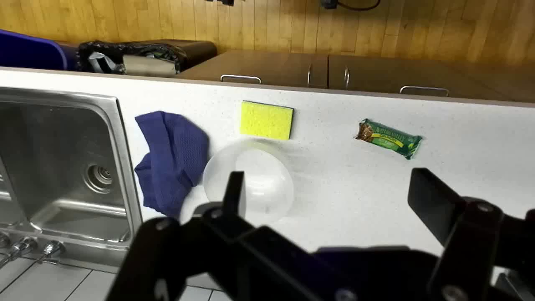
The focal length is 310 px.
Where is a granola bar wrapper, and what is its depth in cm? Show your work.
Pixel: (378, 134)
Endpoints: (359, 129), (417, 148)
Apparent size = √((417 - 359)² + (148 - 129)²) = 61 px
Actual size ≈ 12.9 cm
Depth = focal length × actual size / apparent size = 310 × 12.9 / 61 = 65.6 cm
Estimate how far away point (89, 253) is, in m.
0.96
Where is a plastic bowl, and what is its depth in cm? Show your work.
Pixel: (248, 156)
Endpoints: (212, 157), (292, 202)
Apparent size = √((292 - 212)² + (202 - 157)²) = 92 px
Actual size ≈ 21.0 cm
Depth = focal length × actual size / apparent size = 310 × 21.0 / 92 = 70.8 cm
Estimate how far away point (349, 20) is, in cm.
132.1
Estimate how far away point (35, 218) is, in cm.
97.3
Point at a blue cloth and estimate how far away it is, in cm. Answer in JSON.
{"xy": [169, 168], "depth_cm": 70.9}
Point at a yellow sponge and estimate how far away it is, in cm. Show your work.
Pixel: (266, 119)
Endpoints: (241, 117), (291, 124)
Apparent size = √((291 - 241)² + (124 - 117)²) = 50 px
Actual size ≈ 11.0 cm
Depth = focal length × actual size / apparent size = 310 × 11.0 / 50 = 68.2 cm
